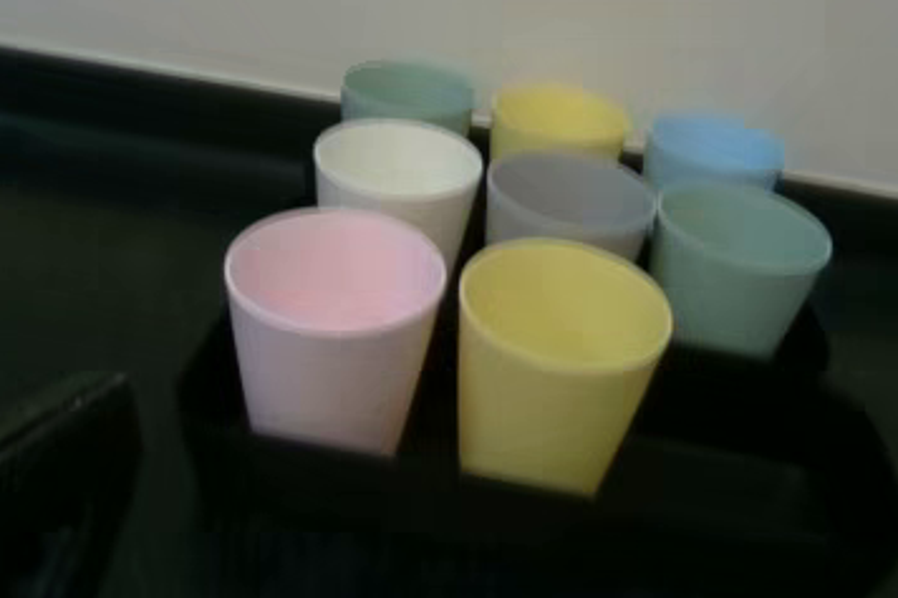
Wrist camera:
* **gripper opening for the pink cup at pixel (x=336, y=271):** 6.5 cm.
